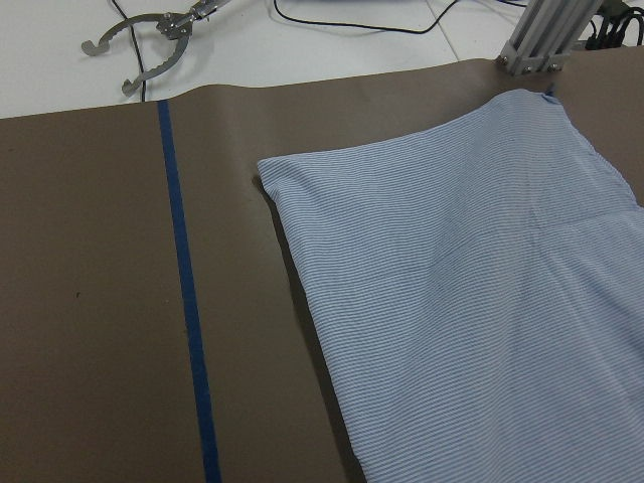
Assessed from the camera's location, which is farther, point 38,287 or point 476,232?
point 476,232

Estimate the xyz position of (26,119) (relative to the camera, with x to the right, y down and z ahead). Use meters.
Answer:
(-0.270, -0.114, 0.426)

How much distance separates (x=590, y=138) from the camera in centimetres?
48.1

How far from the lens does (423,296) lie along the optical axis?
379 millimetres

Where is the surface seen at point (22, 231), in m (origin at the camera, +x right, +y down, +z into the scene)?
(-0.240, -0.010, 0.374)

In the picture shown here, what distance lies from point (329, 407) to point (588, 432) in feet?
0.620

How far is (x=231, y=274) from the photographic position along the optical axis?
1.226ft

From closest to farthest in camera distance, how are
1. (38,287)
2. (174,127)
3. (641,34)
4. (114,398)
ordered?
1. (114,398)
2. (38,287)
3. (174,127)
4. (641,34)

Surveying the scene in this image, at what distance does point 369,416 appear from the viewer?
33.2 cm

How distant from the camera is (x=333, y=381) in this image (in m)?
0.340

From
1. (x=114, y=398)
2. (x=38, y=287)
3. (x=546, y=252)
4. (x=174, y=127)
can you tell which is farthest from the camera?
(x=174, y=127)

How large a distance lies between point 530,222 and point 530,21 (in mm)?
207

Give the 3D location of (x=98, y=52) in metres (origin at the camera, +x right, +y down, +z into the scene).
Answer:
(-0.292, -0.250, 0.608)

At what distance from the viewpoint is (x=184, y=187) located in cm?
40.8

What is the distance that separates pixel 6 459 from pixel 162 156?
257 mm

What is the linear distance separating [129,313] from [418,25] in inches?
23.30

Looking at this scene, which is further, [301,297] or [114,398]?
[301,297]

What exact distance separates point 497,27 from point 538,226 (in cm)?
44.0

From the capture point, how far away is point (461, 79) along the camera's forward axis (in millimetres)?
502

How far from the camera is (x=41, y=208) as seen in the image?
0.385 meters

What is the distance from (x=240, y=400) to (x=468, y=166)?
295 mm

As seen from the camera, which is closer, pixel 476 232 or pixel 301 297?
pixel 301 297

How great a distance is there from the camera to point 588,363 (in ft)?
1.200
